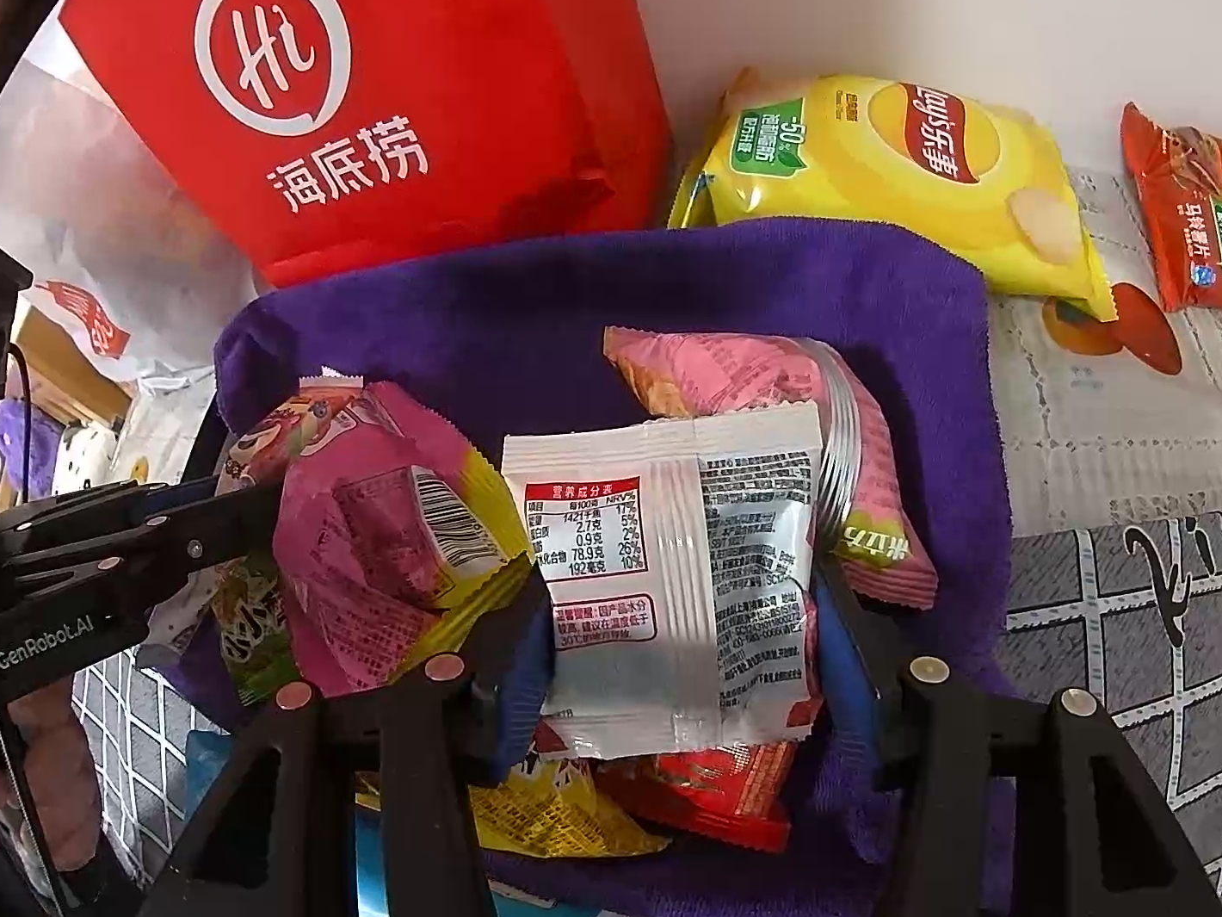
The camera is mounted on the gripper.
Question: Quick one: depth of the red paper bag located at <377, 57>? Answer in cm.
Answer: That's 11.9 centimeters.

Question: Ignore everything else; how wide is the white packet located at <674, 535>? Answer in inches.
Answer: I'd estimate 2.0 inches.

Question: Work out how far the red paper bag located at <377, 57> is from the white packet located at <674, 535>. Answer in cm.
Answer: About 17.5 centimeters.

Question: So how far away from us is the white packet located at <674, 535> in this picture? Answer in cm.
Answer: It's 9.4 centimeters away.

